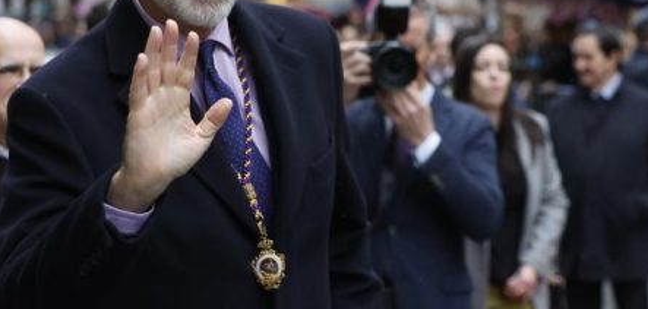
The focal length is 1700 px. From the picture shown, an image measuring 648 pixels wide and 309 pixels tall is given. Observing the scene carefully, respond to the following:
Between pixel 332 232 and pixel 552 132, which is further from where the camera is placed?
pixel 552 132

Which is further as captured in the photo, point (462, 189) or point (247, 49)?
point (462, 189)

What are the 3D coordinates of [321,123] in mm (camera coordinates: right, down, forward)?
(-5, -58, 3189)

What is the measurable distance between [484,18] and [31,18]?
82.6 feet

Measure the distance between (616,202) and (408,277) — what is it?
322 cm

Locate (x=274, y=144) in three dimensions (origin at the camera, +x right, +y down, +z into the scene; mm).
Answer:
(-89, -18, 3047)

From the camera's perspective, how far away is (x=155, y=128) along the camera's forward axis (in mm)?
2670

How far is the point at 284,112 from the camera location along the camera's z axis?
3064 mm

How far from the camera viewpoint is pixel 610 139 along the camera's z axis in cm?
883

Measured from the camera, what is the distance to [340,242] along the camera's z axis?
3387mm

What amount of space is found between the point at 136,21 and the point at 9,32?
183 cm

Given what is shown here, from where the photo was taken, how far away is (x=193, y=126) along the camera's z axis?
2702 mm

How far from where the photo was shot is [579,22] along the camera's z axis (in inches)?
649

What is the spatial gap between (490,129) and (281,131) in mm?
3183

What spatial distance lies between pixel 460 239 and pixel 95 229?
3.47 meters

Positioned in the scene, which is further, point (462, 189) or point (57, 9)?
point (57, 9)

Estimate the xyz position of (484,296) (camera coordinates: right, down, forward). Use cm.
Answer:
(62, 54, 648)

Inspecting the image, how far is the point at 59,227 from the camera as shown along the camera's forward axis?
271 centimetres

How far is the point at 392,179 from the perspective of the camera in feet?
19.2

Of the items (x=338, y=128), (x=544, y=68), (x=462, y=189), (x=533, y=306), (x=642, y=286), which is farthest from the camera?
(x=544, y=68)

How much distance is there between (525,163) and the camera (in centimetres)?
704

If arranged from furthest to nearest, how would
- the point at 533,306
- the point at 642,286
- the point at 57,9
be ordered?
the point at 57,9 → the point at 642,286 → the point at 533,306

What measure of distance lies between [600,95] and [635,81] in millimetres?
3770
